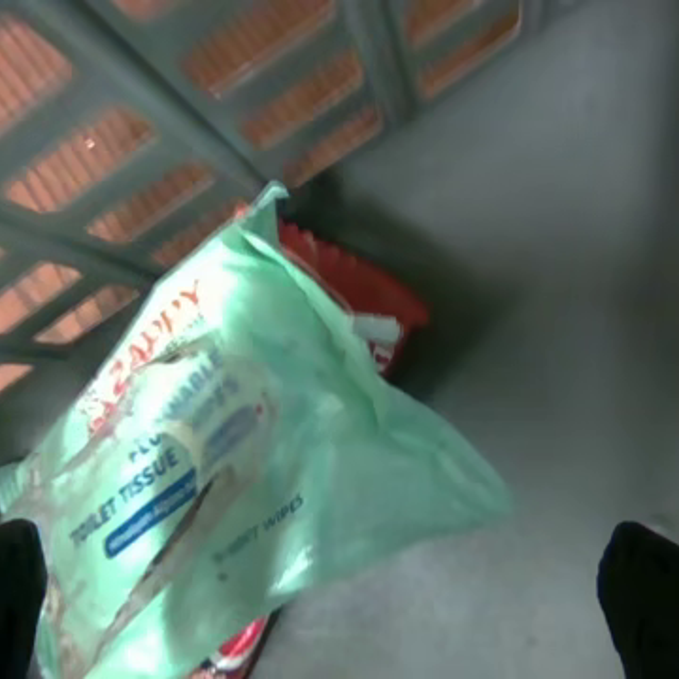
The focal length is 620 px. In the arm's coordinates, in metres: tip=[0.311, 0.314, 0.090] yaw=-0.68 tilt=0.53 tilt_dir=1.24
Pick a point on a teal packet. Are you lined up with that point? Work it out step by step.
Teal packet: pixel (240, 470)
Where the gripper would land: (318, 547)
Offset right in the image ≈ -0.015 m
Offset up in the image ≈ 0.011 m
Image right, in the arm's axes = (cos(yaw), sin(yaw)) = (cos(-0.68), sin(-0.68)) = (0.778, -0.629)
Image up, in the arm's axes = (-sin(yaw), cos(yaw)) = (0.629, 0.778)
Move = offset right × image right + offset up × image up = -0.015 × (0.778, -0.629) + 0.011 × (0.629, 0.778) = (-0.005, 0.018) m
New position = tip + move = (0.311, 0.314) + (-0.005, 0.018) = (0.306, 0.332) m
Distance to move = √((-0.005)² + 0.018²) = 0.019 m
Lined up (within 0.02 m)? 0.019 < 0.02, so yes
